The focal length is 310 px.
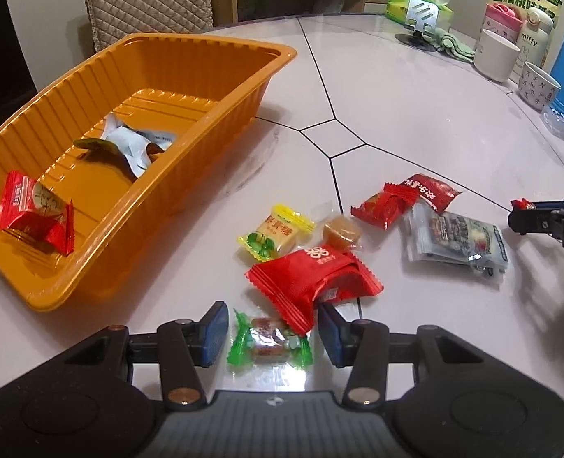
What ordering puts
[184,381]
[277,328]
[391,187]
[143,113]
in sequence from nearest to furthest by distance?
[184,381], [277,328], [391,187], [143,113]

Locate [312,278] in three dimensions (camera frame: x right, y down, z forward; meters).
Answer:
(0.016, 0.026, 0.159)

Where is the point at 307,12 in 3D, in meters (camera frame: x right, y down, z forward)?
(0.131, -1.058, 1.224)

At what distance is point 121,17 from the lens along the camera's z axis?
724 millimetres

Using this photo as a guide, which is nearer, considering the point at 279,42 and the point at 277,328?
the point at 277,328

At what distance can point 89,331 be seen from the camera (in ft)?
0.52

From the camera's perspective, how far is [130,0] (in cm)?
70.1

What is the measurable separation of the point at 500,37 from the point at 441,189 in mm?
518

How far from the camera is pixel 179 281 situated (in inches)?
7.22

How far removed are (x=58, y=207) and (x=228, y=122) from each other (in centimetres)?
14.3

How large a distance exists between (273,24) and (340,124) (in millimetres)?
347

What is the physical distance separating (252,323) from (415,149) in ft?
0.74

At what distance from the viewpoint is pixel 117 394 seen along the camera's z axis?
0.176 ft

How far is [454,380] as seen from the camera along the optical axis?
0.06 metres

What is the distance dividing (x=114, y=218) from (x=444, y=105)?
391mm

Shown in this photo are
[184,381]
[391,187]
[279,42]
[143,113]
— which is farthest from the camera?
[279,42]

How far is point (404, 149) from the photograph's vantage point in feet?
0.89

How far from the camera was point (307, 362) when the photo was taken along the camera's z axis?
0.15 m

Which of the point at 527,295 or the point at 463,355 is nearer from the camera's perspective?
the point at 463,355

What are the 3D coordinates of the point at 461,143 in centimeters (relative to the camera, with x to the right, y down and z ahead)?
(20.1, -9.6, 29.1)

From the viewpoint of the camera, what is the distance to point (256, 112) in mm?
284

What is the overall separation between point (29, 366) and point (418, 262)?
0.916ft

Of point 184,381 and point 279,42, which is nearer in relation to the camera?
point 184,381
